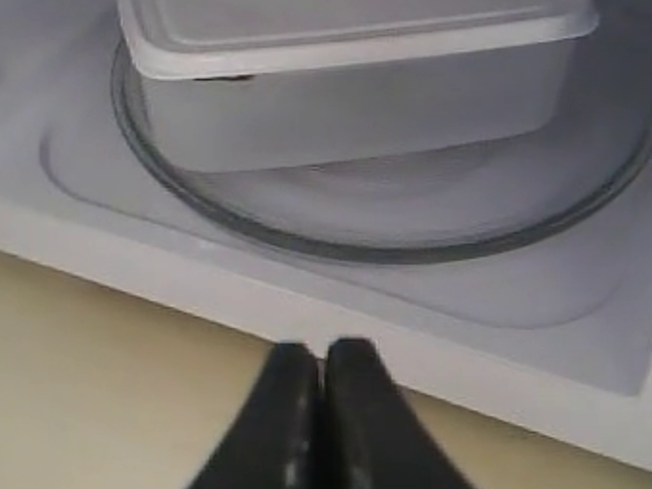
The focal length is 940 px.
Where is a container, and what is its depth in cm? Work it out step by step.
Position in the image: (330, 23)
Endpoints: (127, 43), (591, 1)
Span in the image = √((591 - 127)² + (43 - 1)²) = 466 px
True span ≈ 18.7 cm
Depth = focal length × true span / span in the image = 940 × 18.7 / 466 = 37.7 cm
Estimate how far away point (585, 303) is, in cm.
35.0
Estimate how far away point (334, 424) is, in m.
0.096
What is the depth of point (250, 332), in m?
0.374
